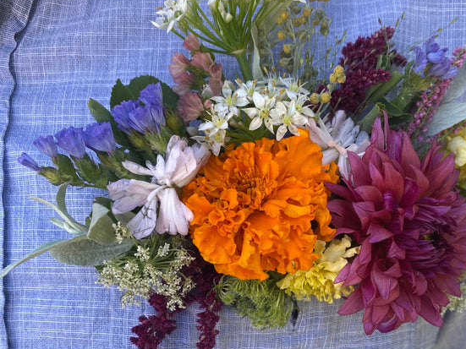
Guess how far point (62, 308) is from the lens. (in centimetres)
About 30.5 centimetres
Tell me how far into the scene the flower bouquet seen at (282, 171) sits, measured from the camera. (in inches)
About 9.9 inches
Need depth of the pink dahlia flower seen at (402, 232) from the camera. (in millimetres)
About 256 millimetres
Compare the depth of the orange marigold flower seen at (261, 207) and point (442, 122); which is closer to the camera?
The orange marigold flower seen at (261, 207)
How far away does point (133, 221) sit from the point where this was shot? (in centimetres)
About 25.4 centimetres
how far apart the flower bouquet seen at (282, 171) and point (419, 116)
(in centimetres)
About 7.3 centimetres
